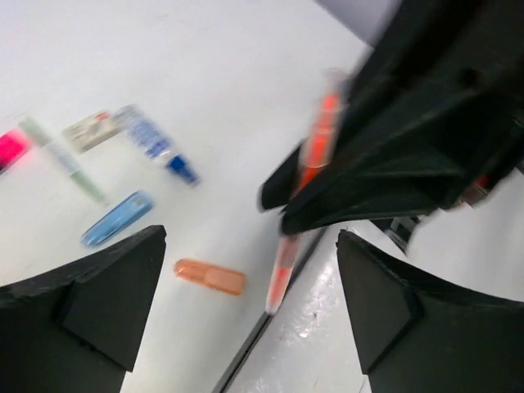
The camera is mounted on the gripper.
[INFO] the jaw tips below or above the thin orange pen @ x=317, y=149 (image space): Below.
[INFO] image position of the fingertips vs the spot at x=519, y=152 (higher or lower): Lower.
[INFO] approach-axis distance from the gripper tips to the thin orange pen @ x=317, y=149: 0.9 cm.
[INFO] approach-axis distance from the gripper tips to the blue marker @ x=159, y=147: 22.8 cm.
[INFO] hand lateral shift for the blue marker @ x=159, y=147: Left by 12.7 cm.
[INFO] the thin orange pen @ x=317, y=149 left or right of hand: Right.
